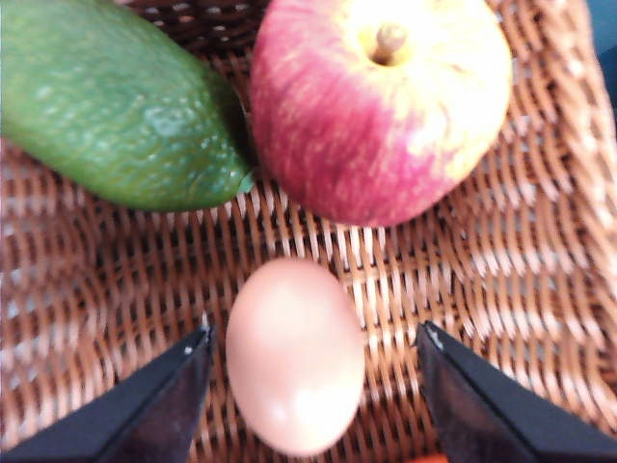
What is the depth value of pixel column 503, row 168? Round it.
=> about 6 inches
What distance is there between pixel column 124, row 194 and pixel column 518, row 331? Round it.
=> about 5 inches
In this picture, how far from the camera is pixel column 473, row 349? Round it.
=> about 7 inches
which of pixel column 231, row 218 and pixel column 513, row 197 does the camera see from farther away
=> pixel column 231, row 218
Which lies at the greater depth: pixel column 518, row 331 or pixel column 124, row 194?
=> pixel column 518, row 331
Camera distance of pixel column 61, row 265? Round it.
=> about 6 inches
